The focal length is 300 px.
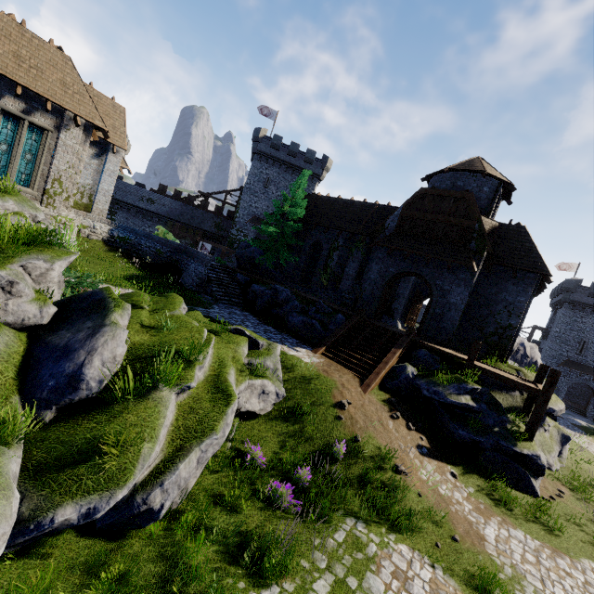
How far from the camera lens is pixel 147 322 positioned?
28.7 feet

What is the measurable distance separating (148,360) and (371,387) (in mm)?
8958

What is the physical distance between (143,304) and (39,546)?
20.2 feet

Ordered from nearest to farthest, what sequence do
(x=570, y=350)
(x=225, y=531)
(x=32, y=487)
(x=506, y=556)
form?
(x=32, y=487) → (x=225, y=531) → (x=506, y=556) → (x=570, y=350)

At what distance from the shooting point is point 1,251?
21.8 feet

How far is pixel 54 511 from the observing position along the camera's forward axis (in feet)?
14.7

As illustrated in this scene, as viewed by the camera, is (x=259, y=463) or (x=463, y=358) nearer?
(x=259, y=463)

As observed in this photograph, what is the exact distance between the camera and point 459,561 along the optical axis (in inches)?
286

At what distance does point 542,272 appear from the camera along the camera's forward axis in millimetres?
17141

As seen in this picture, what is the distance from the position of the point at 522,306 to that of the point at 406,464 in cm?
1365

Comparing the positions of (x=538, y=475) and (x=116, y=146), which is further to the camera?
(x=116, y=146)

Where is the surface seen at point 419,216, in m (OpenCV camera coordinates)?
(7.74, -5.09, 18.83)

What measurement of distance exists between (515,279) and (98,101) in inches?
1205

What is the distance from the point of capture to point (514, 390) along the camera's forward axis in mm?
15977

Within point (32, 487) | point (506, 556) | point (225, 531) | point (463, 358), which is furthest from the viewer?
point (463, 358)

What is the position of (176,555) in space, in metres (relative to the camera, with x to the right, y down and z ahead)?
(-2.12, 4.56, 5.24)

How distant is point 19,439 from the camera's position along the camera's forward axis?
486 cm

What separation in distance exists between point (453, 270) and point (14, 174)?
82.3ft

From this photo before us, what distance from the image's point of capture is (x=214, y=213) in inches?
1766

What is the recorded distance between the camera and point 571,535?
9.67m

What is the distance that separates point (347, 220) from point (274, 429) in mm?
19500

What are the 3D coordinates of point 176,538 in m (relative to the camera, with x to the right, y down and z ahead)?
(-2.24, 4.50, 5.52)

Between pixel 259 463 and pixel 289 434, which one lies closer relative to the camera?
pixel 259 463
